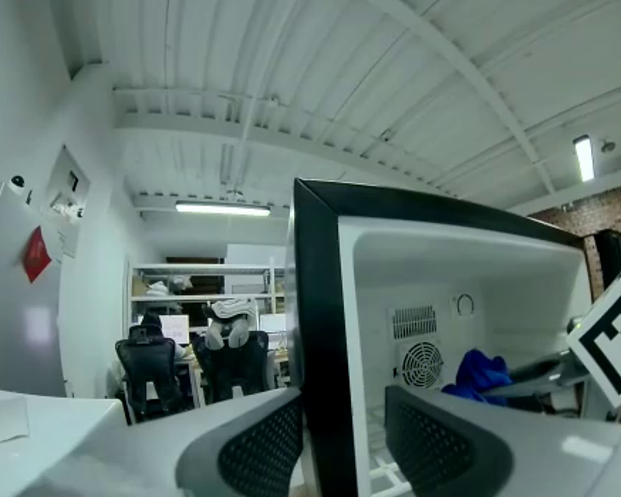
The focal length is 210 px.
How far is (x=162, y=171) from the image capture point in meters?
2.55

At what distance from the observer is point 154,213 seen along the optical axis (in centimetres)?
322.9

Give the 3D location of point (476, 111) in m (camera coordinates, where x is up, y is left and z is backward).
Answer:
(1.428, -1.557, -1.592)

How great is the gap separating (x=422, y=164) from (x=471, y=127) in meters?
0.78

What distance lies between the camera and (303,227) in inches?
4.16

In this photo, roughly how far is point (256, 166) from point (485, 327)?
2.81 m

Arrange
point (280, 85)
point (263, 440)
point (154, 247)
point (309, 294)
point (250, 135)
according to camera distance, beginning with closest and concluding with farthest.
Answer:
1. point (263, 440)
2. point (309, 294)
3. point (280, 85)
4. point (250, 135)
5. point (154, 247)

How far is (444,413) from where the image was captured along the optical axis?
0.157ft

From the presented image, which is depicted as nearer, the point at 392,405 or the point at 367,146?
the point at 392,405

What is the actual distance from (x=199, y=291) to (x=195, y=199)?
1516 millimetres

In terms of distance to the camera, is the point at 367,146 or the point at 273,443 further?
the point at 367,146

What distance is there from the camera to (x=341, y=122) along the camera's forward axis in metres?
2.01

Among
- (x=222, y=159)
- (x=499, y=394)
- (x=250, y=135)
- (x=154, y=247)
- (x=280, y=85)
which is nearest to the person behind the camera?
(x=499, y=394)

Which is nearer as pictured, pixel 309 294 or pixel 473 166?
pixel 309 294

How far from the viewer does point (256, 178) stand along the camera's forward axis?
2.88 metres

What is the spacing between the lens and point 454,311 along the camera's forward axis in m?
0.33

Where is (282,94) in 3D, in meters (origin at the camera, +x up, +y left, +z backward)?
(1.334, 0.273, -1.704)

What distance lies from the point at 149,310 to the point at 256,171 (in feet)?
8.00

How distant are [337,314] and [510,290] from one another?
1.285ft

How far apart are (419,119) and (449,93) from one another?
1.323 feet

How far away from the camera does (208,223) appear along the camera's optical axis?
3571 millimetres

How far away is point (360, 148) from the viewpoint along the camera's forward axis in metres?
2.35

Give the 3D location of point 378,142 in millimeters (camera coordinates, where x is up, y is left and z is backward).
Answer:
(1209, -729, -2247)
